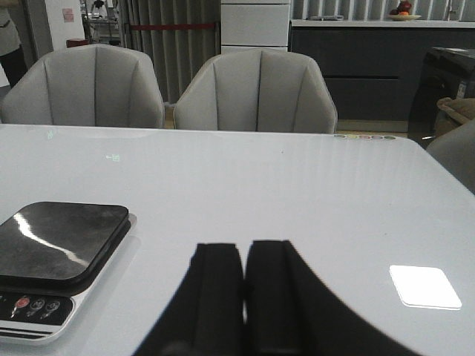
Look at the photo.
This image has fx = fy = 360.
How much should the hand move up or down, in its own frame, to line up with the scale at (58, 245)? Down 140 mm.
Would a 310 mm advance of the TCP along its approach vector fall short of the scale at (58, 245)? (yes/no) No.
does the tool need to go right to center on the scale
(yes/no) No.
